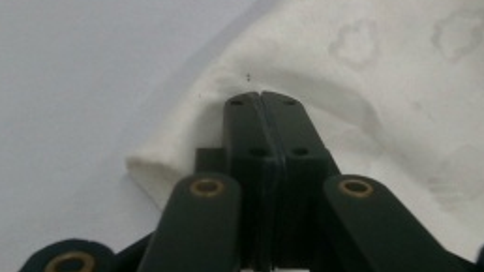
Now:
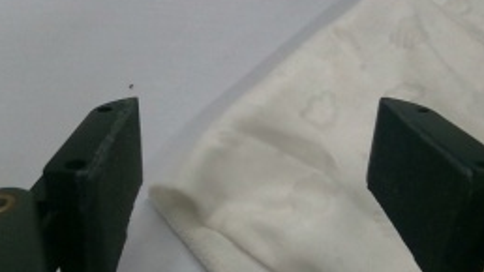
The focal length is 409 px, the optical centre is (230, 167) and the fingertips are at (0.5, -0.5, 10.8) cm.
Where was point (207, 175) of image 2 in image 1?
[201, 140]
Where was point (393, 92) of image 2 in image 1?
[447, 21]
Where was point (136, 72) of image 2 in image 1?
[111, 10]
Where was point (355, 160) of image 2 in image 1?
[404, 111]
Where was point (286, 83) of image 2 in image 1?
[307, 8]
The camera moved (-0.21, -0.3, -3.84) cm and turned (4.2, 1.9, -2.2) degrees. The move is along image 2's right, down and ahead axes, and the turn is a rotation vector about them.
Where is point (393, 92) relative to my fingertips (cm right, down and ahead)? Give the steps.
In image 1: (447, 21)
Lens distortion: small
With the camera's turn undone = (447, 21) rotated by (-4.2, -1.9, 2.2) degrees = (430, 64)
Parallax in x = 430 - 393 = 37 px
Pixels from centre = 430 - 230 = 200 px
Depth = (focal length * move right - pixels from centre * move ahead) / parallax = (409 * (-0.21) - 200 * (-3.84)) / 37 = (-85.89 - (-768)) / 37 = 682.11 / 37 = 18.4 cm
Right of the camera = (x - centre x) * depth / focal length = (393 - 230) * 18.4 / 409 = 7.3 cm
Down from the camera = (y - centre y) * depth / focal length = (92 - 167) * 18.4 / 409 = -3.4 cm
From the fingertips = (right, down, depth) - fingertips = (7.3, -3.4, 18.4) - (0.5, -0.5, 10.8) = (6.8, -2.9, 7.6) cm
If I closed now, would that point be between the fingertips? no
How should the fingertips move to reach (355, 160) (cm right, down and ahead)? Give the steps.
In image 1: (404, 111)
Lens distortion: small
With the camera's turn undone = (404, 111) rotated by (-4.2, -1.9, 2.2) degrees = (389, 148)
Parallax in x = 389 - 355 = 34 px
Pixels from centre = 389 - 230 = 159 px
Depth = (focal length * move right - pixels from centre * move ahead) / parallax = (409 * (-0.21) - 159 * (-3.84)) / 34 = (-85.89 - (-610.56)) / 34 = 524.67 / 34 = 15.4 cm
Right of the camera = (x - centre x) * depth / focal length = (355 - 230) * 15.4 / 409 = 4.7 cm
Down from the camera = (y - centre y) * depth / focal length = (160 - 167) * 15.4 / 409 = -0.3 cm
From the fingertips = (right, down, depth) - fingertips = (4.7, -0.3, 15.4) - (0.5, -0.5, 10.8) = (4.2, 0.2, 4.6) cm
If I closed now, would that point be between the fingertips? no
